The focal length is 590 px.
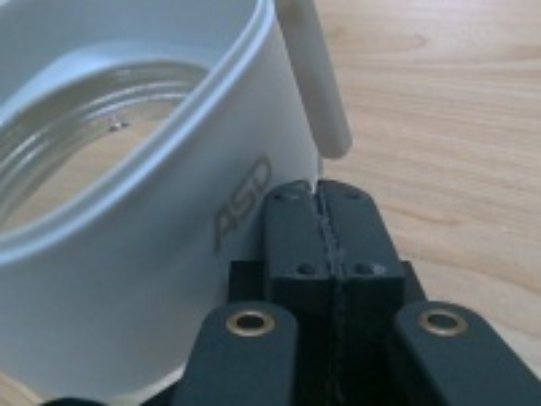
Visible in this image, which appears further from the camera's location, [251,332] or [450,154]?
[450,154]

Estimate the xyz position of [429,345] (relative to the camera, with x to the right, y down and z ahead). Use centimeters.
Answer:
(1.8, 1.7, 6.8)

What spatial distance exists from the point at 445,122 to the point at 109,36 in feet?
0.450

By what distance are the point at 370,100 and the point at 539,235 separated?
0.296 feet

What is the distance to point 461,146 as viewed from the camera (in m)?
0.206

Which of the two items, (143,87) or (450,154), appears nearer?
(143,87)

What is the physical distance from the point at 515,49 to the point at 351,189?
0.160m

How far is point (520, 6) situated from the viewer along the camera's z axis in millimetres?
255

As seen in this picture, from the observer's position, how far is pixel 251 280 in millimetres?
90

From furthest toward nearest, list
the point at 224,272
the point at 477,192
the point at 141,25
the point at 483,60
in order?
1. the point at 483,60
2. the point at 477,192
3. the point at 141,25
4. the point at 224,272

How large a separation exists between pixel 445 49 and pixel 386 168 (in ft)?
0.238

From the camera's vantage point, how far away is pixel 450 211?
0.616 ft

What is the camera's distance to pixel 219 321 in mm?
72

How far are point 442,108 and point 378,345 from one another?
0.161 m

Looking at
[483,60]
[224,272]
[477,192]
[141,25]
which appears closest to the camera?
[224,272]

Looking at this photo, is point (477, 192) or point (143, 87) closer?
point (143, 87)

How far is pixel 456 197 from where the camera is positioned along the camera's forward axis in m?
0.191

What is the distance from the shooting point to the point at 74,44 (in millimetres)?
127

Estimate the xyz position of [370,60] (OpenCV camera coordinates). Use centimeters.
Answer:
(4.3, -6.2, 25.6)

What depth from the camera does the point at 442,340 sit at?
0.227 ft

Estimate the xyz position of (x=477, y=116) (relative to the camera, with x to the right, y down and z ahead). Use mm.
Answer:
(76, -31, 214)

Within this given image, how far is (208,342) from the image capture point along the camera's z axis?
0.223 ft

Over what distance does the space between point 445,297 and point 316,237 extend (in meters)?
0.093
